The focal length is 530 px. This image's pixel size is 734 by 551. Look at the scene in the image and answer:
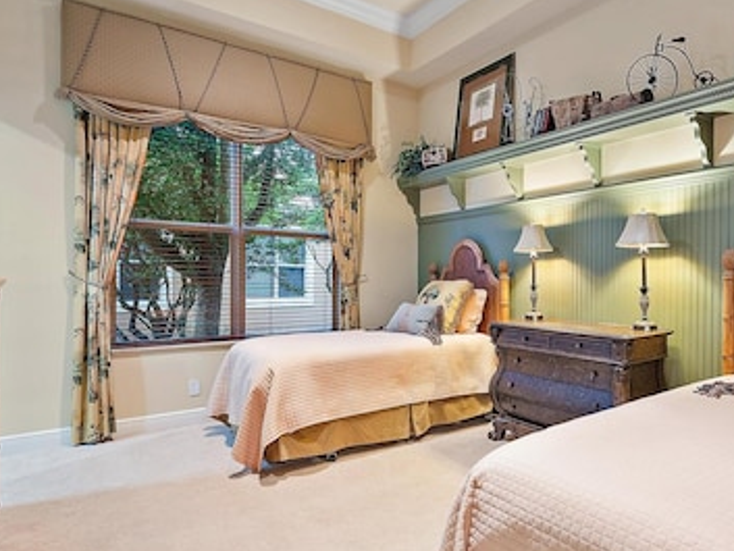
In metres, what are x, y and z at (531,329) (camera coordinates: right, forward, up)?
(1.04, 3.14, -0.34)

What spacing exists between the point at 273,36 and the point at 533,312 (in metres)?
2.96

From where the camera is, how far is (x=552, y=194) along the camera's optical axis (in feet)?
12.2

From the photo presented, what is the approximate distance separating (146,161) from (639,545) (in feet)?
13.5

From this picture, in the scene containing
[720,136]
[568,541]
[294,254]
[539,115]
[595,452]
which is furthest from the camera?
[294,254]

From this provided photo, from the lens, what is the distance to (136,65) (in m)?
4.05

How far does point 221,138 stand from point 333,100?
3.50 ft

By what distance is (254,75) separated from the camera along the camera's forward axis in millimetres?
4467

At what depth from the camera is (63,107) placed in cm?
392

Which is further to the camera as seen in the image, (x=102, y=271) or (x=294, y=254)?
(x=294, y=254)

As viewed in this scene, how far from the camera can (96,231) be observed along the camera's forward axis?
12.8 feet

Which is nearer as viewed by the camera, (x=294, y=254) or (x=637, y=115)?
(x=637, y=115)

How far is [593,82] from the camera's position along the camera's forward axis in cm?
344

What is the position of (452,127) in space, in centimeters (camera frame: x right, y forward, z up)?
(82, 482, 136)

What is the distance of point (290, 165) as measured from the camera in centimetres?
473

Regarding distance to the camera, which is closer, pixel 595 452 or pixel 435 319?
pixel 595 452

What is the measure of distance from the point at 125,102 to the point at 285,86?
1245 millimetres

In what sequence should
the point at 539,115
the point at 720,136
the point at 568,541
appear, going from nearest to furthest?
1. the point at 568,541
2. the point at 720,136
3. the point at 539,115

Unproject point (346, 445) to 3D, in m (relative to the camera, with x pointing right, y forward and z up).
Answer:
(-0.11, 3.34, -1.08)

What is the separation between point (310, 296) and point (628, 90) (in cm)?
304

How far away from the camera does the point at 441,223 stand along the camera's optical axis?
4960 millimetres

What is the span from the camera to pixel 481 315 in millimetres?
4166

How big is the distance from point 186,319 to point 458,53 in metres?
3.10
